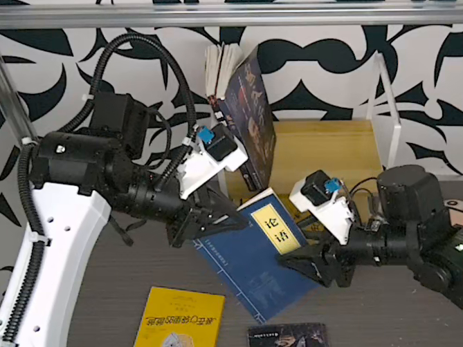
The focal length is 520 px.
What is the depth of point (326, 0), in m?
0.958
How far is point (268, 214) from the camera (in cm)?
69.2
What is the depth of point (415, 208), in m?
0.584
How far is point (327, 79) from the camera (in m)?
1.087
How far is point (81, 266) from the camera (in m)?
0.500
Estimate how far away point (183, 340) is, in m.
0.959
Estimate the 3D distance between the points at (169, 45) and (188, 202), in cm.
52.4
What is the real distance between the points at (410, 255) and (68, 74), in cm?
83.0
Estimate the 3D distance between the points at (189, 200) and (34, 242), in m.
0.188
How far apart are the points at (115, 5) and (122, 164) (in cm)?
56.2
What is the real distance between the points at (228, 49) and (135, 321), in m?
0.514
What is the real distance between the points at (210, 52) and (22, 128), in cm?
52.2
